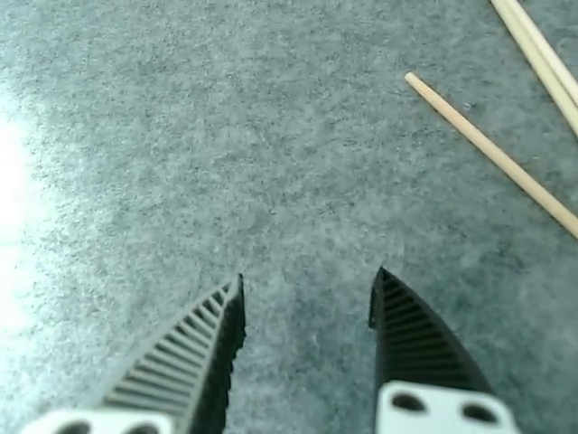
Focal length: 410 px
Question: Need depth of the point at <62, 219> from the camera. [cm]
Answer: 18.5 cm

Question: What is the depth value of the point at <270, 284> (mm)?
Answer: 160 mm

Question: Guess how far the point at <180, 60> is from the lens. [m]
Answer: 0.214 m

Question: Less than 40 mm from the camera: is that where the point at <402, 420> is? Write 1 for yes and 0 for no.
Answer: 0

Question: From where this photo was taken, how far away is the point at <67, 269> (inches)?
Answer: 6.9 in

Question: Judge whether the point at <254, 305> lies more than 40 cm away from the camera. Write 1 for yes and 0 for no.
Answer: 0

